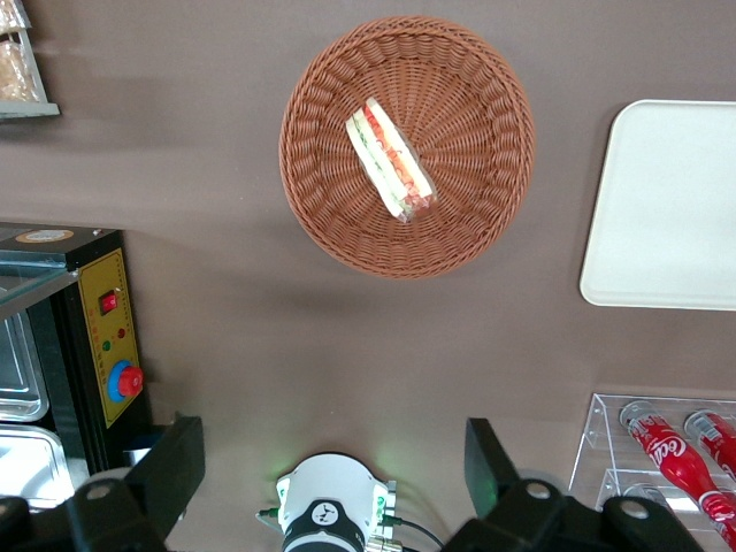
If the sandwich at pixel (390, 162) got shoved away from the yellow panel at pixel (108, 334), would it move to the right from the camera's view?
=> yes
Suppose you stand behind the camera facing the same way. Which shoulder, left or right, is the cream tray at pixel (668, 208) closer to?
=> right
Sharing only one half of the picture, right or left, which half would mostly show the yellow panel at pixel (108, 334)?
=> left
